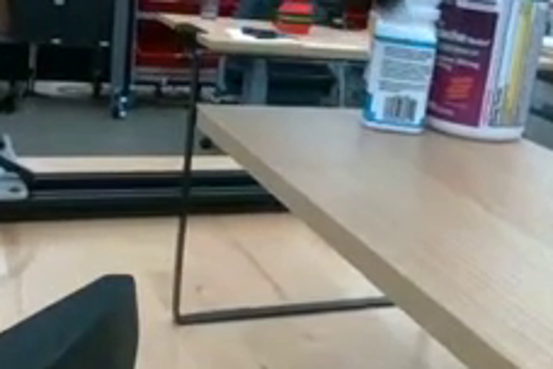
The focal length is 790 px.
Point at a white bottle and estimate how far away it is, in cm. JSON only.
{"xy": [398, 71], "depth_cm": 45.2}
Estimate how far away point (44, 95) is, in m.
3.840
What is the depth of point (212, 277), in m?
0.584
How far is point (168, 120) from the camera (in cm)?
372.3
